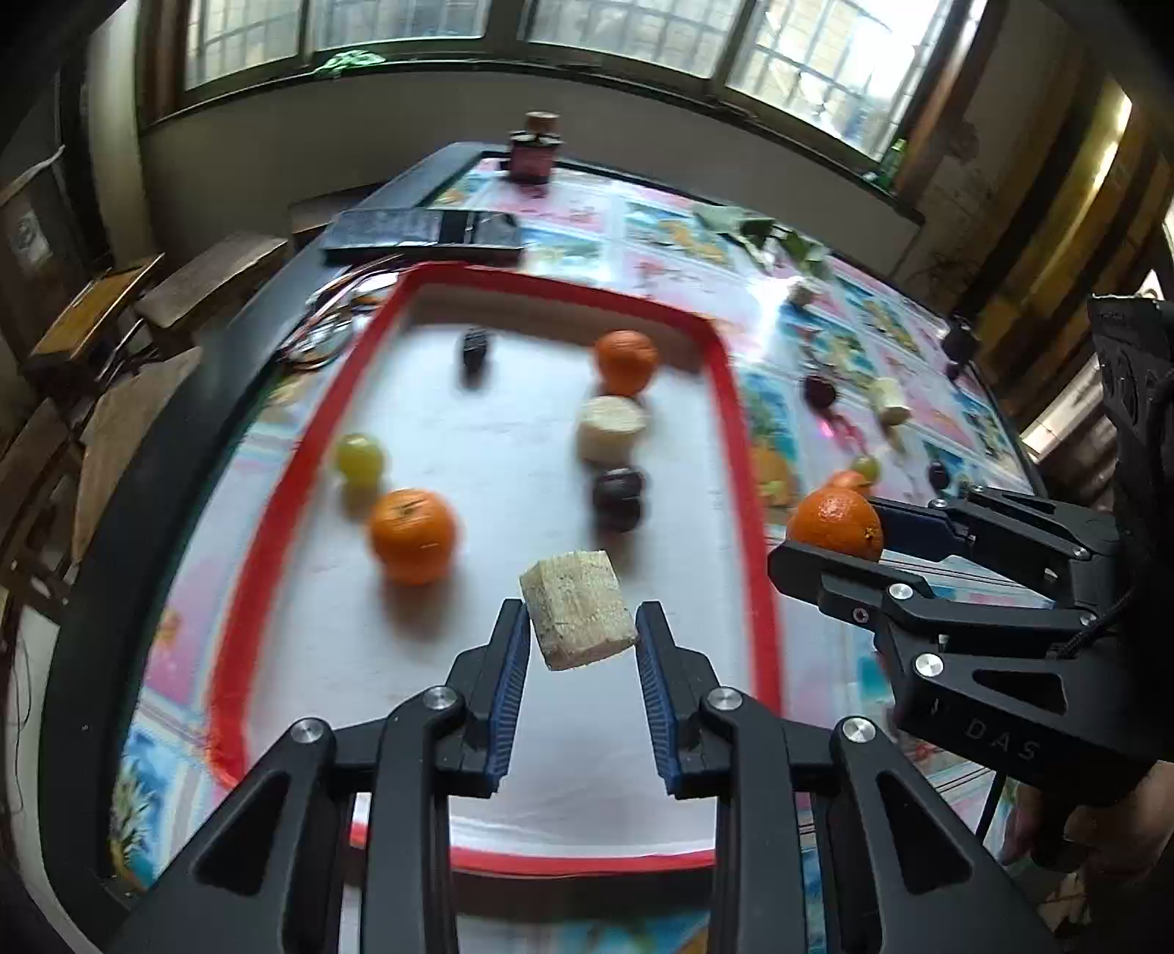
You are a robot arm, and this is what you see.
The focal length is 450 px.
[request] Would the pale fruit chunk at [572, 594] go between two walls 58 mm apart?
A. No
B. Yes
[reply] B. Yes
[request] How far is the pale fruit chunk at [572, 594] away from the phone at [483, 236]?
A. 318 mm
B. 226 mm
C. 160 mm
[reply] A. 318 mm
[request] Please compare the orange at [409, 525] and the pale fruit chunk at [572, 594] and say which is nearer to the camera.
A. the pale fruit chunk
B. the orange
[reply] A. the pale fruit chunk
